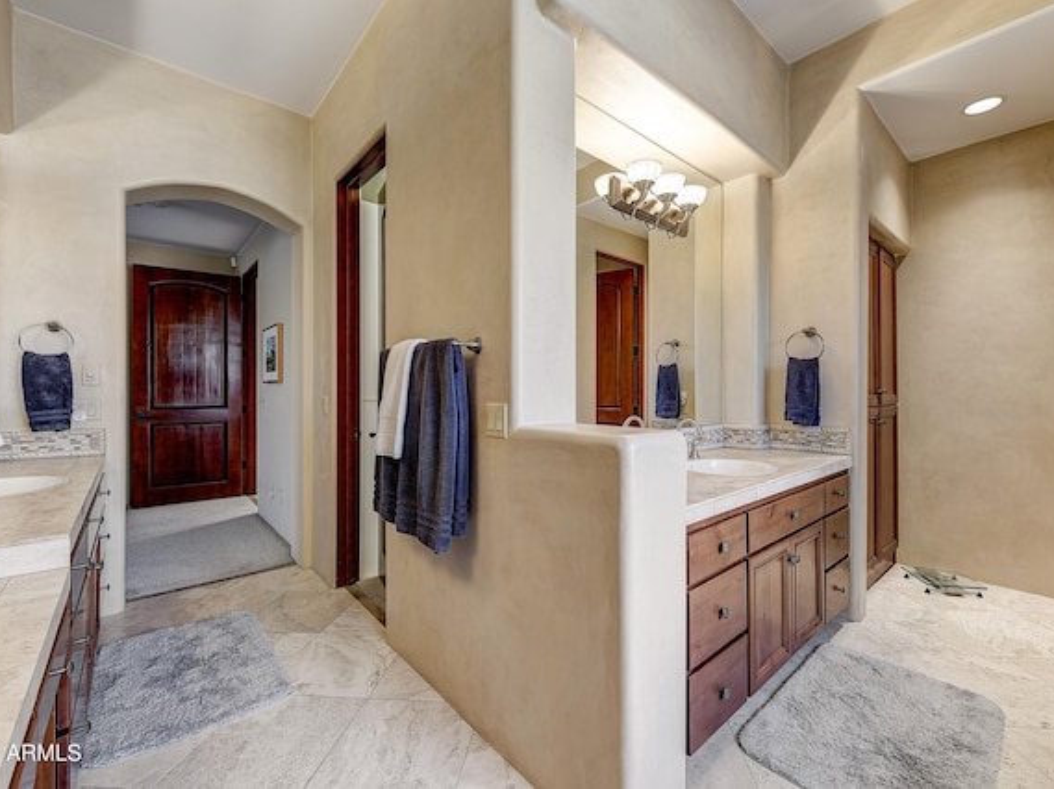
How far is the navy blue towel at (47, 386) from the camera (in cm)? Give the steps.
Edge pixels: (46, 353), (48, 431)
True span ≈ 34.9 cm
Span in pixels = √((48 - 46)² + (431 - 353)²) = 78 px
Focal length ≈ 500 px
Depth = focal length × true span / span in pixels = 500 × 34.9 / 78 = 223.7 cm
